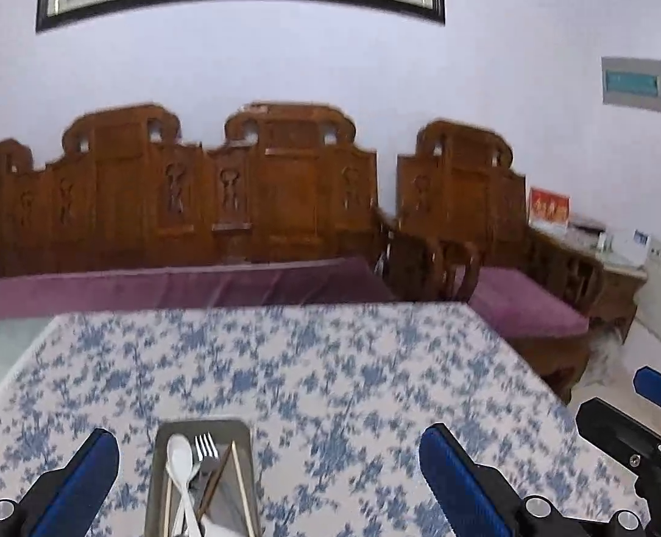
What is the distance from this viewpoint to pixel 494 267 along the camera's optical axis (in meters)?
1.671

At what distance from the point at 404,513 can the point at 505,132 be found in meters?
1.757

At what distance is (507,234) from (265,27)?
4.628ft

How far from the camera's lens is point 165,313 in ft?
2.613

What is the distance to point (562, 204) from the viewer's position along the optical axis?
1709 mm

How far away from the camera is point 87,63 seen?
117.4 centimetres

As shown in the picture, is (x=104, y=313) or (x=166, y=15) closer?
(x=104, y=313)

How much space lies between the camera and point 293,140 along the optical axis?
1454mm

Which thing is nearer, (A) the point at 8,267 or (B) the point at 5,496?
(B) the point at 5,496

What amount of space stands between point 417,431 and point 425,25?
165.4 cm

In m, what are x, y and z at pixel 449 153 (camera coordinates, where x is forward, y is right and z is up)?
(1.588, 0.545, 0.526)

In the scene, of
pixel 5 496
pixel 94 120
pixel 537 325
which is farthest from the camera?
pixel 94 120

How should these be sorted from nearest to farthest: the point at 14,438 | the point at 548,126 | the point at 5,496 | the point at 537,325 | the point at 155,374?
the point at 5,496
the point at 14,438
the point at 155,374
the point at 537,325
the point at 548,126

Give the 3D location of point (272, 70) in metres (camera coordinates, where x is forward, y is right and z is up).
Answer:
(1.372, -0.202, 0.820)

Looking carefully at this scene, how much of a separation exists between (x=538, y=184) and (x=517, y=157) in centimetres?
18.6

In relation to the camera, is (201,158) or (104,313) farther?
(201,158)

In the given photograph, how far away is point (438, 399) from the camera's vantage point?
1.992 ft

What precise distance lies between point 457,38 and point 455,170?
0.657 m

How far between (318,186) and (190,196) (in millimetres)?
513

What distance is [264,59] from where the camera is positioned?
1.351m

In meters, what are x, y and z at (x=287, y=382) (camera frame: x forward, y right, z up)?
(0.615, -0.071, -0.193)

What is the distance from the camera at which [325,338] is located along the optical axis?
0.764 meters

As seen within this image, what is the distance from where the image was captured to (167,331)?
2.391 ft
